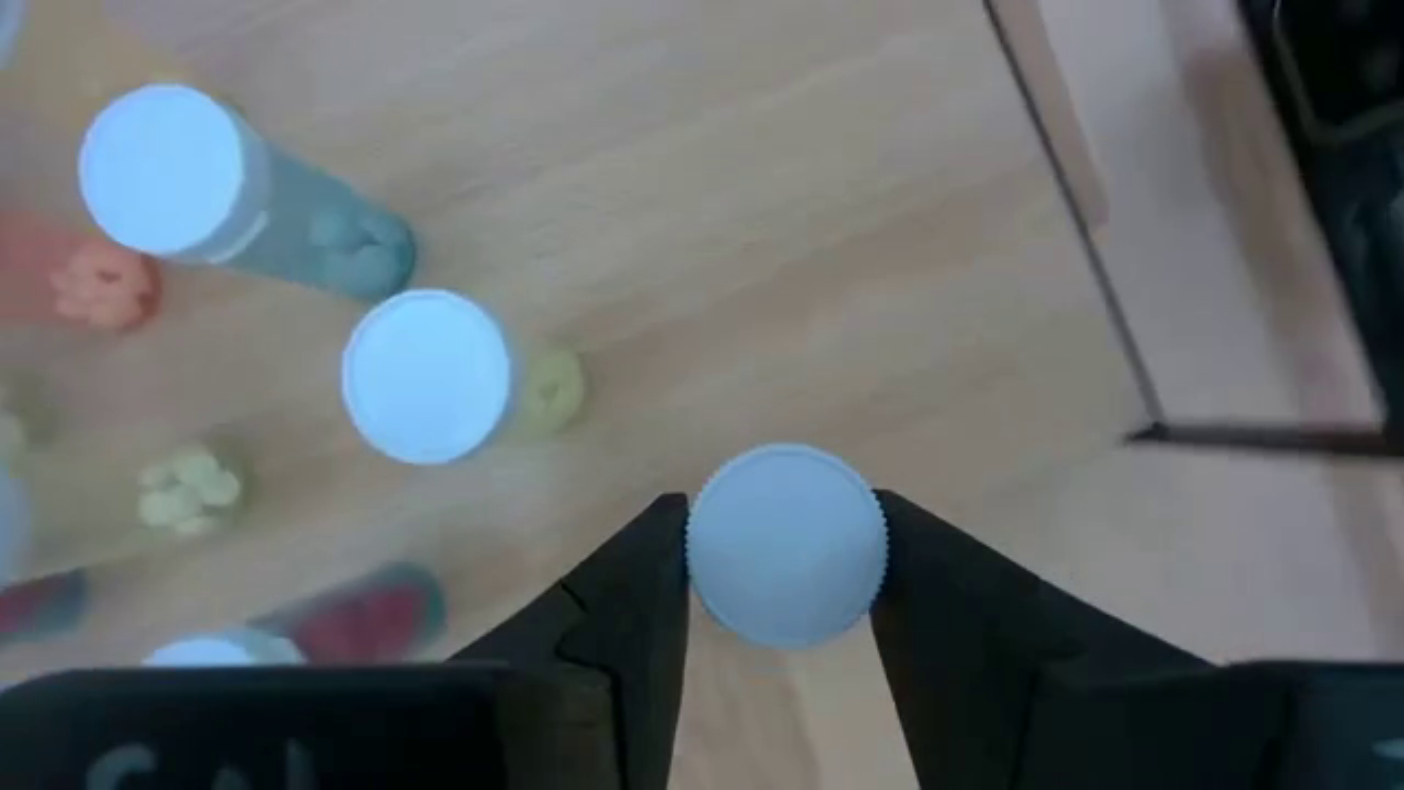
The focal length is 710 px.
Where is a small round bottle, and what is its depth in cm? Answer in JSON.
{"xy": [202, 198], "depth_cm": 10.1}
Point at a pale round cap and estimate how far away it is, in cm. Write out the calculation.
Position in the image: (172, 156)
Edges: (80, 171), (266, 171)
Size in pixels = 266 - 80 = 186 px
Actual size ≈ 2.5 cm
Depth = focal length * actual size / size in pixels = 710 * 2.5 / 186 = 9.5 cm
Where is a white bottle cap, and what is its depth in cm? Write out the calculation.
Position in the image: (426, 358)
Edges: (427, 290), (427, 464)
Size in pixels = 464 - 290 = 174 px
Actual size ≈ 2.5 cm
Depth = focal length * actual size / size in pixels = 710 * 2.5 / 174 = 10.2 cm
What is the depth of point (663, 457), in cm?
16.2
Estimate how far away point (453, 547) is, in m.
0.163
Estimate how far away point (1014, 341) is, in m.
0.160
